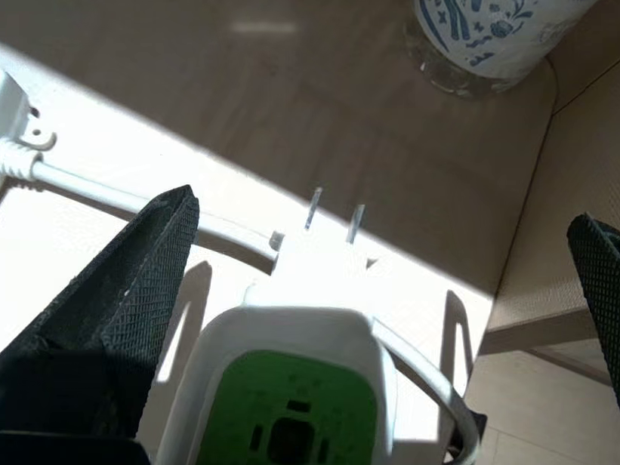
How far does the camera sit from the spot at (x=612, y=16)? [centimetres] 21.4
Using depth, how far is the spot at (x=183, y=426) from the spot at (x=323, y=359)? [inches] 1.3
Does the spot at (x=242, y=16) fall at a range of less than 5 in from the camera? no
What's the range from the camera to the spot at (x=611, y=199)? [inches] 6.5
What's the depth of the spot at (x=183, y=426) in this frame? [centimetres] 10.3
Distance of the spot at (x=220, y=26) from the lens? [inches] 9.3
